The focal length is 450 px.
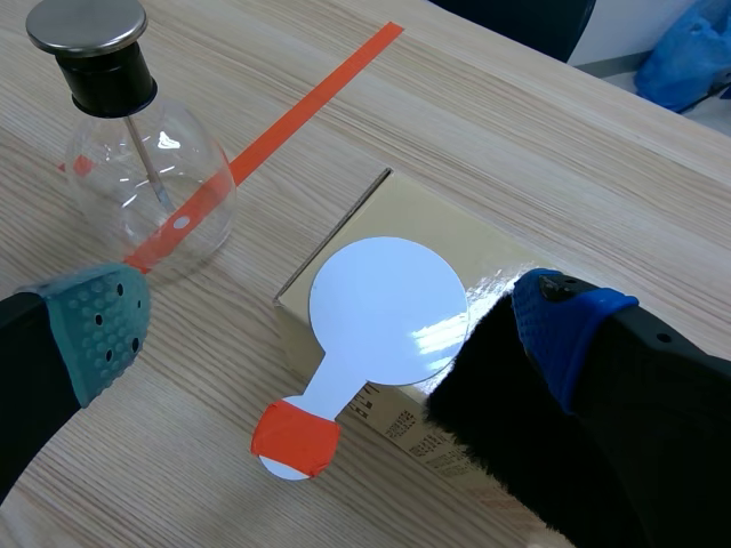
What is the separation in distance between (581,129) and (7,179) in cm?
50.4

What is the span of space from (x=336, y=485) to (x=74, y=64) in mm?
257

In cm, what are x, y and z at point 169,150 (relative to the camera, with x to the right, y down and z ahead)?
(-11.4, -6.8, 25.0)

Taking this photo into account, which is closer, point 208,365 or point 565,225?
point 208,365

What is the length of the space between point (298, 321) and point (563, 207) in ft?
0.917

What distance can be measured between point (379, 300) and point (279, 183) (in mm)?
199

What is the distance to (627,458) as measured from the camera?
77 mm

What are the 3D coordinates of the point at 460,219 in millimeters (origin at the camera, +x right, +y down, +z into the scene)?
(45, -26, 229)

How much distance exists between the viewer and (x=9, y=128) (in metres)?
0.376

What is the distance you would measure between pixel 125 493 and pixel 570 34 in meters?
0.584

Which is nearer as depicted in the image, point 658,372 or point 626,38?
point 658,372

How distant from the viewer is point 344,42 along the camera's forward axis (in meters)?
0.463

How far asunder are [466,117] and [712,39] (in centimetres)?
148.5

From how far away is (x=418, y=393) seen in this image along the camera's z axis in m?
0.186

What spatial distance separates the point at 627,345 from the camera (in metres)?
0.078

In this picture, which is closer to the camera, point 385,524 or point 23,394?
point 23,394

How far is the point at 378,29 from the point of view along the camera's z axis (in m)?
0.481

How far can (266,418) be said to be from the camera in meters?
0.178

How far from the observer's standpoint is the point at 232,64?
0.433 metres

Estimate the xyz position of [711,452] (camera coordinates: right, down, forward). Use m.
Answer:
(0.047, 0.025, 0.061)

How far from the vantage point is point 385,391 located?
0.196m

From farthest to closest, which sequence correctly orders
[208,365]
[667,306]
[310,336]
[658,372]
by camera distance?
[667,306] > [208,365] > [310,336] > [658,372]

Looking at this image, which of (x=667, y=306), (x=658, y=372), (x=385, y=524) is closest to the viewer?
(x=658, y=372)
